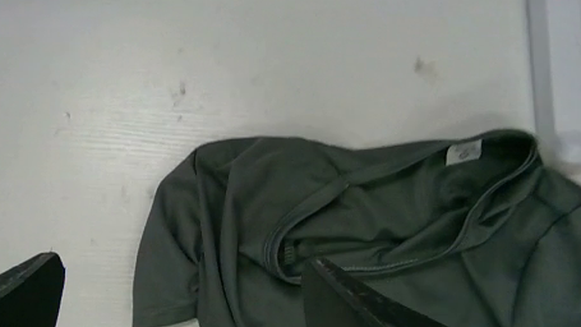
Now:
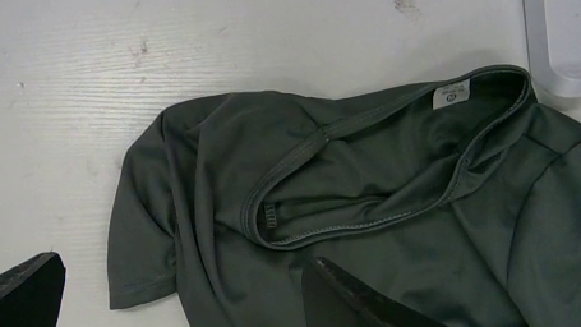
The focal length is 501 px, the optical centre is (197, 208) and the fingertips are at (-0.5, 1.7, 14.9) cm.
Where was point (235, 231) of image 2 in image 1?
[257, 264]
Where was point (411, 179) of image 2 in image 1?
[424, 228]
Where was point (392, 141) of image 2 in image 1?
[407, 191]
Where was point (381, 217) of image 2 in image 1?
[393, 261]
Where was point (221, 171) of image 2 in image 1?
[247, 207]
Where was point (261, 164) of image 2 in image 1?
[284, 203]
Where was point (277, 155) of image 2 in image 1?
[300, 196]
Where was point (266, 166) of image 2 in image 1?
[289, 206]
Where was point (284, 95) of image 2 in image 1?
[309, 142]
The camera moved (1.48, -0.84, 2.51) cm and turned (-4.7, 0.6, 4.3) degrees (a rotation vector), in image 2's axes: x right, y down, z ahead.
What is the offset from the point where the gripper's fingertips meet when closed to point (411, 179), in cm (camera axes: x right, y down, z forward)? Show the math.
Match in image 1: (424, 228)
Lens distortion: small
Corrected for the turn = (424, 228) rotated by (4.7, -0.6, -4.3) degrees = (417, 170)
Disparity in y = 170 − 179 = -9 px, too small to triangulate
Estimated depth ≈ 35.1 cm
Right of the camera = (x − centre x) × depth / focal length = (411 − 197) × 35.1 / 501 = 15.0 cm
Down from the camera = (y − centre y) × depth / focal length = (179 − 208) × 35.1 / 501 = -2.0 cm
Offset = (right, down, depth) − fingertips = (15.0, -2.0, 35.1) − (-0.5, 1.7, 14.9) = (15.5, -3.7, 20.2) cm
Between the fingers? no
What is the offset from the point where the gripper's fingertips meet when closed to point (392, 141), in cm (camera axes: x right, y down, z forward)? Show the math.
Match in image 1: (407, 191)
Lens distortion: small
Corrected for the turn = (407, 191) rotated by (4.7, -0.6, -4.3) degrees = (399, 134)
Disparity in x = 399 − 392 = 7 px, too small to triangulate
Estimated depth ≈ 35.7 cm
Right of the camera ≈ 14.0 cm
Down from the camera ≈ -4.9 cm
Offset = (right, down, depth) − fingertips = (14.0, -4.9, 35.7) − (-0.5, 1.7, 14.9) = (14.5, -6.6, 20.8) cm
Between the fingers? no
